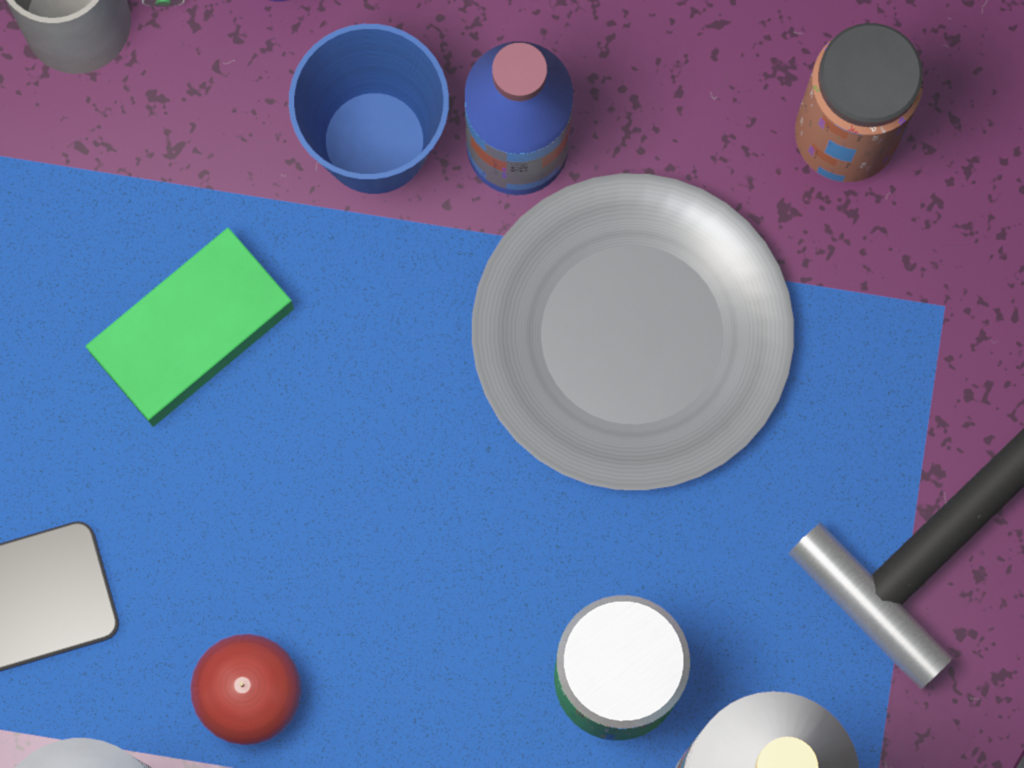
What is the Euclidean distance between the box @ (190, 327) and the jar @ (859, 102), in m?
0.41 m
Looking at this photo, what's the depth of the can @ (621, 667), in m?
1.94 m
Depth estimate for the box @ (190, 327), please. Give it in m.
2.05 m
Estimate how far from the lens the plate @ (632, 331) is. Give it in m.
2.08 m
